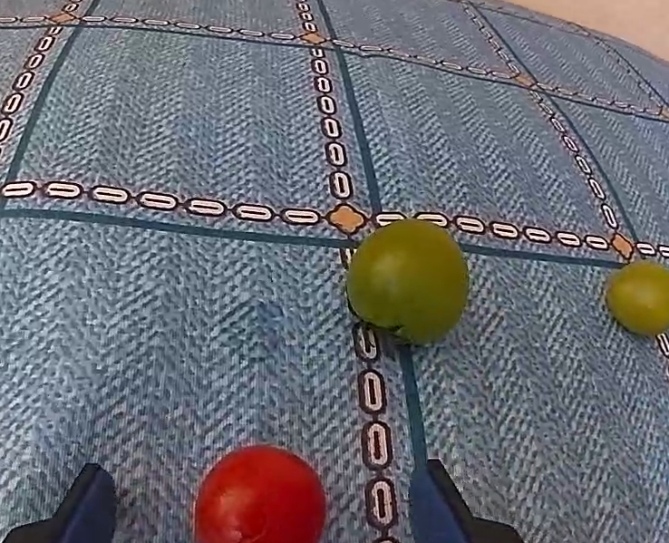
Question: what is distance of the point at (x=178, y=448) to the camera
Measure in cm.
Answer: 12.7 centimetres

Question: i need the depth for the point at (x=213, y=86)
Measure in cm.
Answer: 22.4 centimetres

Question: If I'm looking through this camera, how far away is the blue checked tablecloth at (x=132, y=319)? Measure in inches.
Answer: 5.7 inches

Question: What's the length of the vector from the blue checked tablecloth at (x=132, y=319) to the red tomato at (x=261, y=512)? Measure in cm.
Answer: 6.8 centimetres

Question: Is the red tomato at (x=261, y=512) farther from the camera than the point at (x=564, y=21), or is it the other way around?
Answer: The point at (x=564, y=21)

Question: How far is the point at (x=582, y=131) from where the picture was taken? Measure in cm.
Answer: 28.0 centimetres

